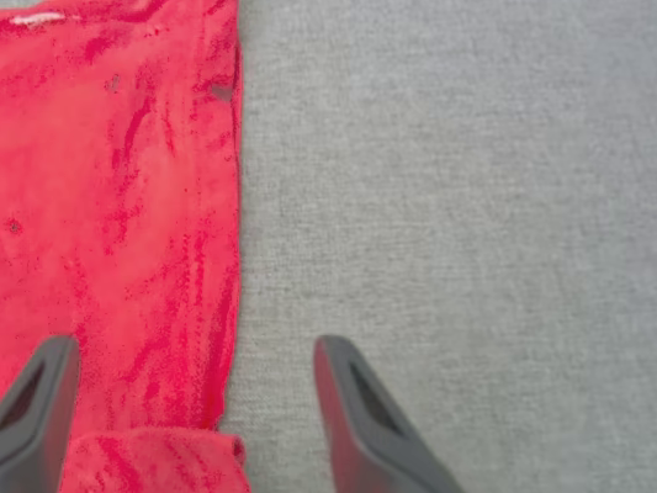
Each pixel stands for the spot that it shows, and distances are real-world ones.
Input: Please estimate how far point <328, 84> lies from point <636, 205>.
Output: Approx. 10.9 cm
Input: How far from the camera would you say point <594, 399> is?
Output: Approx. 19.1 cm
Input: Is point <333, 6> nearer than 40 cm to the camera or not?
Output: Yes
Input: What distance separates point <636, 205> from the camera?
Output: Approx. 22.4 cm
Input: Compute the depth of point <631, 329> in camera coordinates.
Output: Approx. 20.3 cm
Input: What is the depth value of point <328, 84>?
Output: Approx. 23.0 cm
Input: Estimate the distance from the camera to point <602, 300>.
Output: Approx. 20.6 cm
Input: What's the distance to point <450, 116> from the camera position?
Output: Approx. 23.0 cm
